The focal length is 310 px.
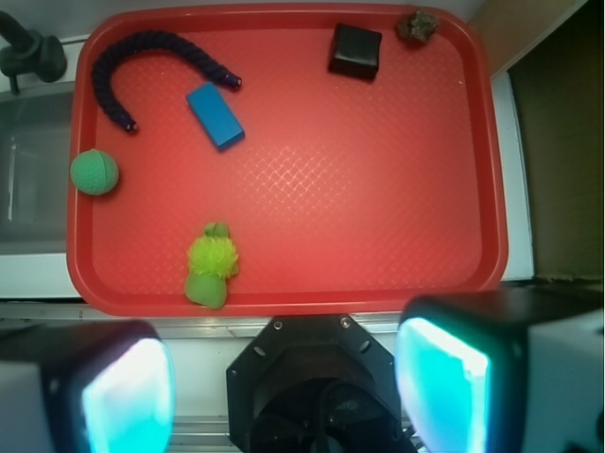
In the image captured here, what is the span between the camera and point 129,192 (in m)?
0.299

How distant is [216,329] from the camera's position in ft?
0.976

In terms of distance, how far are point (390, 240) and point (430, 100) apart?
0.492 feet

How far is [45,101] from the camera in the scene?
1.028ft

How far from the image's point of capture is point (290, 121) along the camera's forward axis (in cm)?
30.7

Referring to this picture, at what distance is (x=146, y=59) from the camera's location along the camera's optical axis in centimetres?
30.9

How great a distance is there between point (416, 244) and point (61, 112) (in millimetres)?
390

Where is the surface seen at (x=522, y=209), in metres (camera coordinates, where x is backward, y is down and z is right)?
(-0.313, -0.023, 0.247)

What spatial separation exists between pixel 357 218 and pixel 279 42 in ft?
0.645

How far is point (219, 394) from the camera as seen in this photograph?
0.969ft

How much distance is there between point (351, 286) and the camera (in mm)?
298

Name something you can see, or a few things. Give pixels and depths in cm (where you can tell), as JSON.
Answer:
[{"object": "blue rope", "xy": [143, 41]}, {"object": "blue block", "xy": [216, 115], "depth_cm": 29.7}, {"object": "green plush turtle", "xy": [212, 265]}, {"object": "green ball", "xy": [95, 173]}, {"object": "red tray", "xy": [378, 235], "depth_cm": 30.1}, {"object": "black block", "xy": [356, 51], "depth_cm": 29.2}]

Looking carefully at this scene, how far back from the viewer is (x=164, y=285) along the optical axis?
0.968ft

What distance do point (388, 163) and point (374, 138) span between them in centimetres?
2.9

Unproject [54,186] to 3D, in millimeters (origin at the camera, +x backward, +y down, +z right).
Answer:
(-308, -46, -241)
